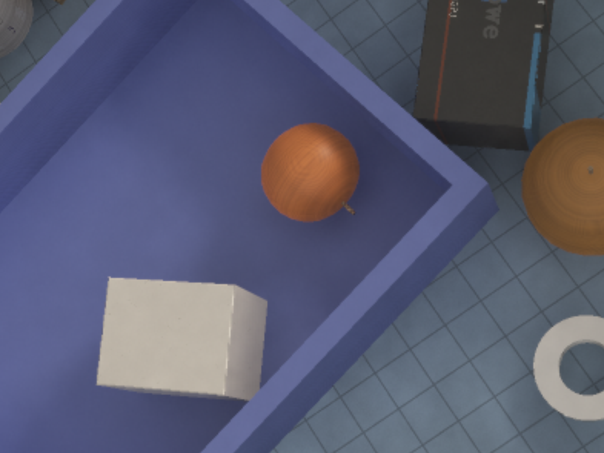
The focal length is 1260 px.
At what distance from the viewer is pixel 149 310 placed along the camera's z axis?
73.1 cm

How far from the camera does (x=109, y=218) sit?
2.715ft

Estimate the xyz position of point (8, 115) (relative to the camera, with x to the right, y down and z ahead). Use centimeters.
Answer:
(-18.2, -6.9, 77.8)

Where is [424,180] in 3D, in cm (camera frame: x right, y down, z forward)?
(7.6, -2.9, 78.3)

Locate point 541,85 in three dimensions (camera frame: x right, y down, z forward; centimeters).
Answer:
(14.4, -8.5, 76.2)

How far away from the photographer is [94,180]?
2.741 ft

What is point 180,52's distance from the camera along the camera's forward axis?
83.8 centimetres

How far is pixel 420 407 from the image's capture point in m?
0.76

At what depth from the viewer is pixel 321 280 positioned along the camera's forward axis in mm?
786

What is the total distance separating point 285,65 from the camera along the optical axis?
2.687ft

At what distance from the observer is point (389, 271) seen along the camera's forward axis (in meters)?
0.70

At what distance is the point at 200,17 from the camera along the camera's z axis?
33.05 inches
